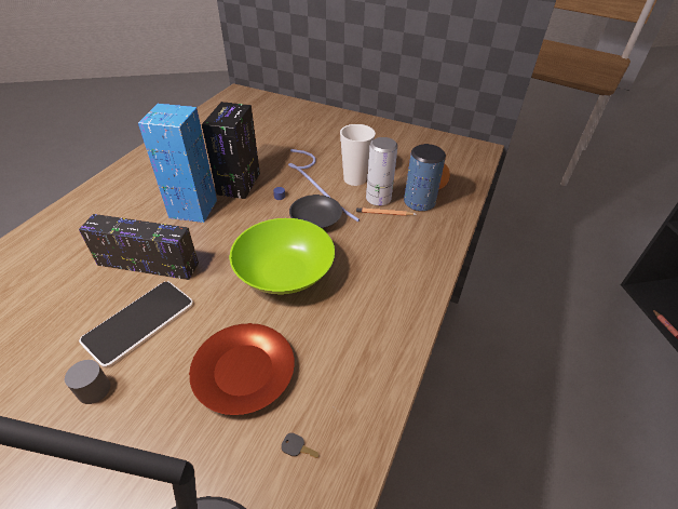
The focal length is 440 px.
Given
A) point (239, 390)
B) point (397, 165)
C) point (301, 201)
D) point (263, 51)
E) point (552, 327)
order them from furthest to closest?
1. point (552, 327)
2. point (263, 51)
3. point (397, 165)
4. point (301, 201)
5. point (239, 390)

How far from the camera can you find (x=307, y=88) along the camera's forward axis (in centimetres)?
123.0

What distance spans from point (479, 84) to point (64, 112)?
7.761ft

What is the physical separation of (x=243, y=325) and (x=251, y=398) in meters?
0.119

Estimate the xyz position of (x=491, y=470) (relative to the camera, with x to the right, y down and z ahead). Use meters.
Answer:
(0.392, 0.555, 1.138)

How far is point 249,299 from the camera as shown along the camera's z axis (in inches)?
28.87

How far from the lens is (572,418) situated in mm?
1241

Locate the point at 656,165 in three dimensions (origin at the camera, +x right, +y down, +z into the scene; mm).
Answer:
(1565, -436, 2175)

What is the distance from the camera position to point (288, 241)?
812mm

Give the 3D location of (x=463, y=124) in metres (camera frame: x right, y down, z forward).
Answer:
(0.313, -0.325, 1.109)

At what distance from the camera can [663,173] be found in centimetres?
212.9

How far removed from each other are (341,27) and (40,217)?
795 mm

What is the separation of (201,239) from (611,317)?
1379 millimetres

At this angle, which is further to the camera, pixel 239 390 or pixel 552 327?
pixel 552 327

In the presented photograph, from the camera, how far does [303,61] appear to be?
1.181 meters

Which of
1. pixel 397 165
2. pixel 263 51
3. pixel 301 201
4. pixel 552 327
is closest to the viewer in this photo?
pixel 301 201

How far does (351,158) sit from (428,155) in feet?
0.536

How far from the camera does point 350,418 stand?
23.27 inches

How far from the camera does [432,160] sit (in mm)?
822

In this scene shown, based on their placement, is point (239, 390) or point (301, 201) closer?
point (239, 390)

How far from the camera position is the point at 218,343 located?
0.659m

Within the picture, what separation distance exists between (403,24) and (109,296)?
2.781ft
